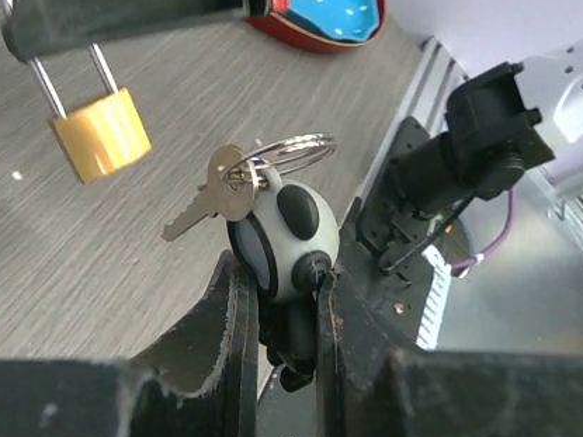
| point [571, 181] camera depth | 30.7 inches. |
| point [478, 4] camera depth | 27.4 inches. |
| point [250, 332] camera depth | 3.8 inches. |
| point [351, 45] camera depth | 21.1 inches. |
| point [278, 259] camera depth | 4.9 inches. |
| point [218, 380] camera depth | 2.7 inches. |
